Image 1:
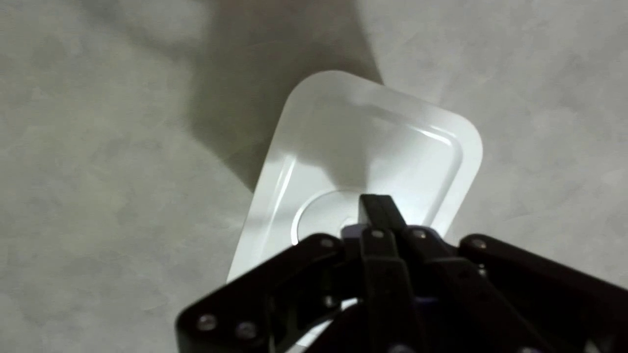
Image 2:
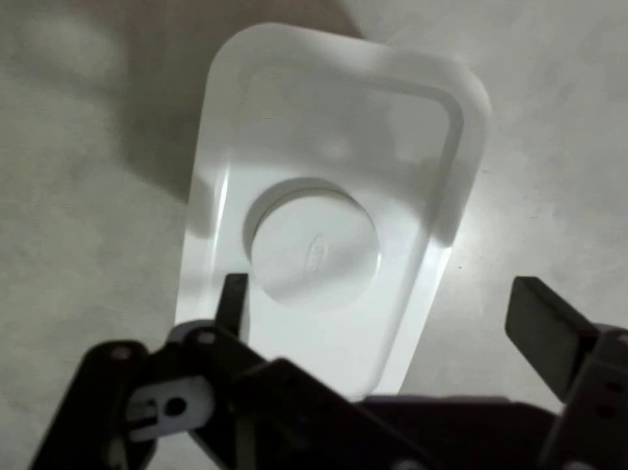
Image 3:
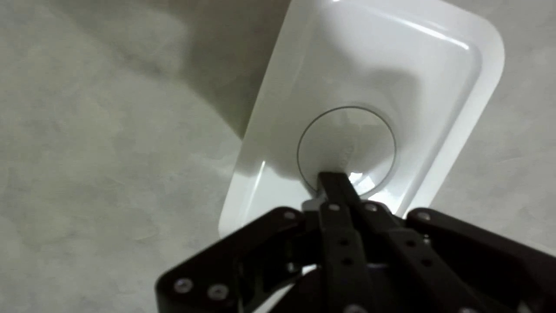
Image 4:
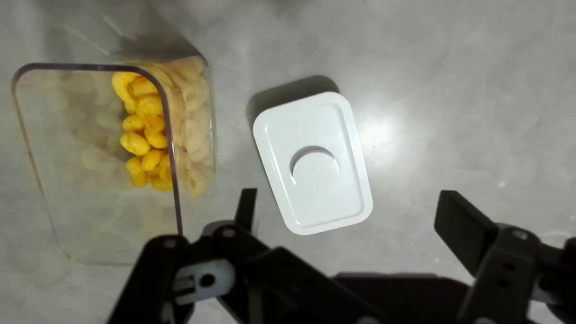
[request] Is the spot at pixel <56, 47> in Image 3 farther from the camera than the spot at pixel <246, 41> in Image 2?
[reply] Yes.
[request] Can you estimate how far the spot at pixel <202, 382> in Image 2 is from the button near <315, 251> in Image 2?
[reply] 9.0 cm.
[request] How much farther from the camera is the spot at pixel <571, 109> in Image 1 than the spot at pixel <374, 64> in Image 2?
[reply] 17.3 cm.
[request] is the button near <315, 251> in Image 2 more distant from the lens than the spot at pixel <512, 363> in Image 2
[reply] No.
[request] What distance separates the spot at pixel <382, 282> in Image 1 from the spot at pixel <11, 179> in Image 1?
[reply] 40.5 cm.
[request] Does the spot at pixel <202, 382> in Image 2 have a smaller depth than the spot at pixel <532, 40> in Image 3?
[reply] Yes.
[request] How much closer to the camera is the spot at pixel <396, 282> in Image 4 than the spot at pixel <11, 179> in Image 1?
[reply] 25.6 cm.
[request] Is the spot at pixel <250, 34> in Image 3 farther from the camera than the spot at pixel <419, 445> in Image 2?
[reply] Yes.
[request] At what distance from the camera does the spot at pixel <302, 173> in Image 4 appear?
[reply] 40.0 cm.
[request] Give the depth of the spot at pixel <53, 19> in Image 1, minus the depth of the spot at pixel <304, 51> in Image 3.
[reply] 13.9 cm.
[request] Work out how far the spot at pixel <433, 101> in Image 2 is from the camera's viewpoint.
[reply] 18.1 cm.
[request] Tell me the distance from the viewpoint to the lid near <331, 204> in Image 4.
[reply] 41.8 cm.
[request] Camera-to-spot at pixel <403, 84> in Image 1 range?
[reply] 33.0 cm.
